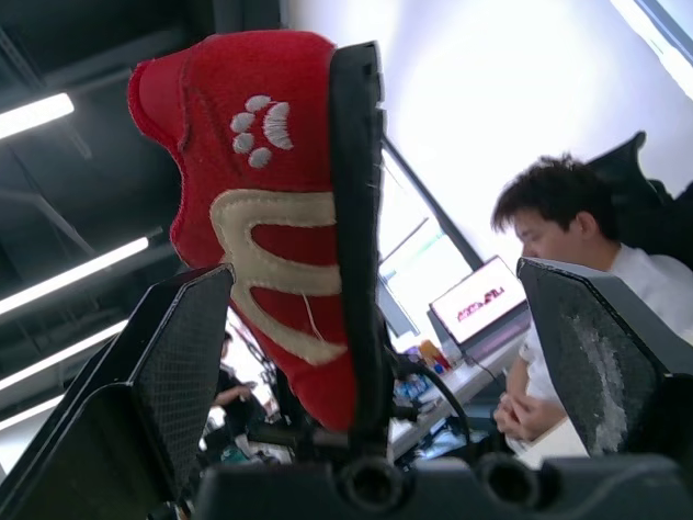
Q: depth from camera for the surface at x=265, y=255
Use cm.
A: 13.8
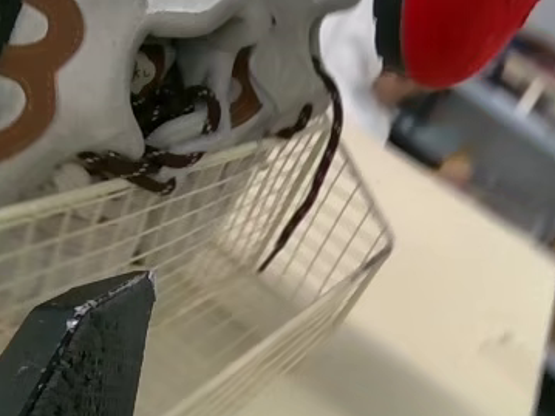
Q: depth from camera for the small grey shoe at pixel x=107, y=51
Use cm.
A: 18.7
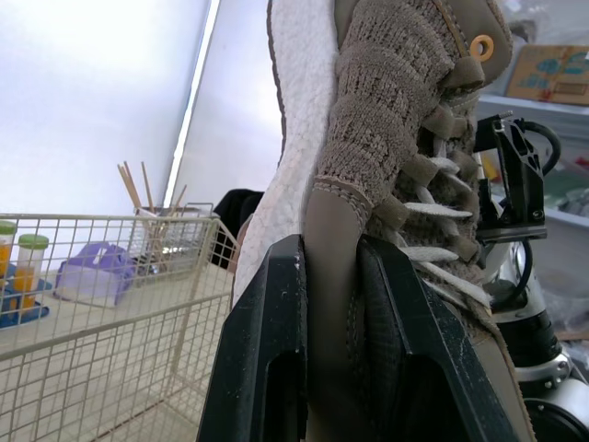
Q: depth from camera for the surface at x=537, y=336
Use cm.
A: 30.6
